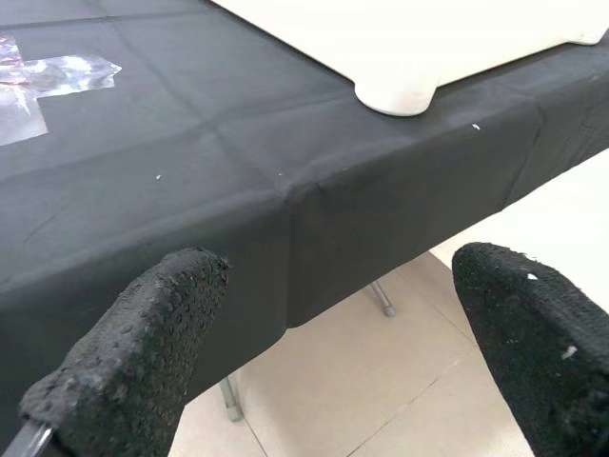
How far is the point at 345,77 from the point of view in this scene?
29.6 centimetres

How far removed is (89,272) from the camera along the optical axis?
147 mm

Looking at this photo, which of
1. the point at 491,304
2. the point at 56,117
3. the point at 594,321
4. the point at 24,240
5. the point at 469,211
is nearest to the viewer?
the point at 594,321

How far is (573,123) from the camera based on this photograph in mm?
330

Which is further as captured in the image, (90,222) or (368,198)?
(368,198)

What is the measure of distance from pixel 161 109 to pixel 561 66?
13.43 inches

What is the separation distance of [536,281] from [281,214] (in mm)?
131

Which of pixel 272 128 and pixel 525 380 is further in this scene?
pixel 272 128

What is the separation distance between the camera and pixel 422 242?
0.283m

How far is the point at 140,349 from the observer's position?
0.061 metres

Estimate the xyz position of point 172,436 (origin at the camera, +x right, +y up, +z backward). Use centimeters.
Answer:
(-2.6, -3.9, -7.3)

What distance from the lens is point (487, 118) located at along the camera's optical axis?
0.266 m

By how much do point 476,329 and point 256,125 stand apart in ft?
0.590

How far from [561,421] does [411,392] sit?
843 mm

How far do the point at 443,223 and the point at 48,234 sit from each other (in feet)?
0.798

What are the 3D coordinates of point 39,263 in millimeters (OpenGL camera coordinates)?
(-101, -12, -145)

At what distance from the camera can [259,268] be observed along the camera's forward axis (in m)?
0.199

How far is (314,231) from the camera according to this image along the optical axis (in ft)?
0.687

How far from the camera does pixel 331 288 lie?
0.811ft

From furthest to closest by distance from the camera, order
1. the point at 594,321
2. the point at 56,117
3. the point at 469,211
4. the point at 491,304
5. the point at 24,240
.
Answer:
the point at 469,211 → the point at 56,117 → the point at 24,240 → the point at 491,304 → the point at 594,321

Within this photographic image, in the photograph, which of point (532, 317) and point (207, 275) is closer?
point (532, 317)

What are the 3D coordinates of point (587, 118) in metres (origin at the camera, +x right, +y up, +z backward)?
(0.246, 0.099, -0.342)

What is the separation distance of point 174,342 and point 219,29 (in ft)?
1.123
